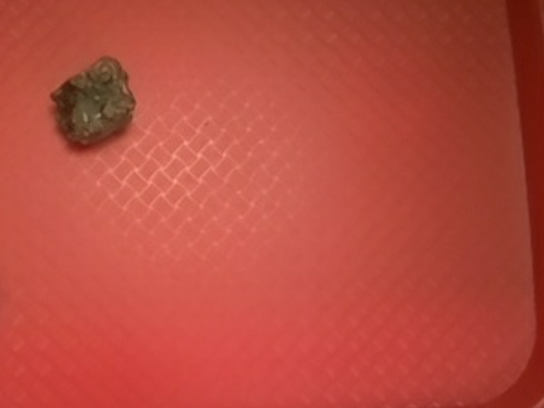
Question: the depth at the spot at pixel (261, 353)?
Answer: approx. 26.4 centimeters

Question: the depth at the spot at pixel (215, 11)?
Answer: approx. 29.0 centimeters

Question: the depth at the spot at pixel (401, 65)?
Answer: approx. 30.2 centimeters

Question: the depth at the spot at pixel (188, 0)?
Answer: approx. 28.8 centimeters

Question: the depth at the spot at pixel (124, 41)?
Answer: approx. 27.9 centimeters

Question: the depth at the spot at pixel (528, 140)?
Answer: approx. 30.6 centimeters

